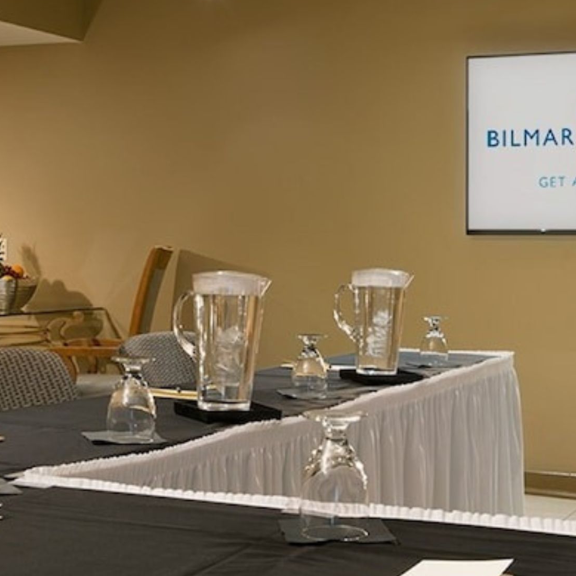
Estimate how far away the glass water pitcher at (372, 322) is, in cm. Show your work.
Endpoints: (374, 268), (374, 376)
True size ~ 31.0 cm
Size in pixels = 376 - 268 = 108 px
Focal length ~ 1300 px
Depth = focal length * true size / size in pixels = 1300 * 31.0 / 108 = 373.1 cm
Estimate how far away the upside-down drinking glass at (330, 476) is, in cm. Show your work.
Endpoints: (332, 412), (334, 541)
True size ~ 17.1 cm
Size in pixels = sqrt((334 - 332)**2 + (541 - 412)**2) = 129 px
Depth = focal length * true size / size in pixels = 1300 * 17.1 / 129 = 172.3 cm
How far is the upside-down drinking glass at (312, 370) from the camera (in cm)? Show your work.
Endpoints: (309, 333), (308, 399)
True size ~ 16.9 cm
Size in pixels = sqrt((309 - 308)**2 + (399 - 333)**2) = 66 px
Depth = focal length * true size / size in pixels = 1300 * 16.9 / 66 = 332.9 cm
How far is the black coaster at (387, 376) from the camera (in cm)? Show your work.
Endpoints: (340, 377), (425, 377)
True size ~ 24.0 cm
Size in pixels = 425 - 340 = 85 px
Depth = focal length * true size / size in pixels = 1300 * 24.0 / 85 = 367.1 cm
